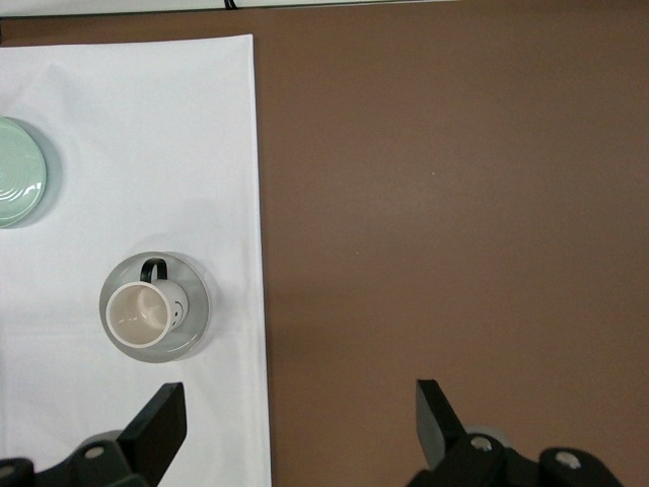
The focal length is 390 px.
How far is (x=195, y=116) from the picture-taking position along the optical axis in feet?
2.094

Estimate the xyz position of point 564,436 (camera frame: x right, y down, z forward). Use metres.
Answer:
(0.388, 0.313, 0.635)

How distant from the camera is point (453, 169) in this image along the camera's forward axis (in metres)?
0.626

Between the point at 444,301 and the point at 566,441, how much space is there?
1.002 ft

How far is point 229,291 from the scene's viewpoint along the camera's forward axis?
0.647m

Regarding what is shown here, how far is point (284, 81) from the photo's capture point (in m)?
0.631

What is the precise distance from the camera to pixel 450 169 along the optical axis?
62.6cm

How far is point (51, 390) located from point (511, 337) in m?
0.777

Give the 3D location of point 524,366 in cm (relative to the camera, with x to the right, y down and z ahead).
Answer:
(32.1, 19.8, 63.3)

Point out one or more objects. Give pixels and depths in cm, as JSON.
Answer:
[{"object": "pale green plate", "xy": [15, 188], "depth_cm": 63.9}, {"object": "mug", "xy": [137, 312], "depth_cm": 64.0}, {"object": "gray plate", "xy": [194, 302], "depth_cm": 64.3}]

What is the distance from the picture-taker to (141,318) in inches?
25.28

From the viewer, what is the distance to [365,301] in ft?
2.097

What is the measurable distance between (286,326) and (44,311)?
41.4 cm

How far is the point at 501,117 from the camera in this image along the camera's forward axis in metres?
0.620

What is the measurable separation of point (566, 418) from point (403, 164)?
0.491 meters
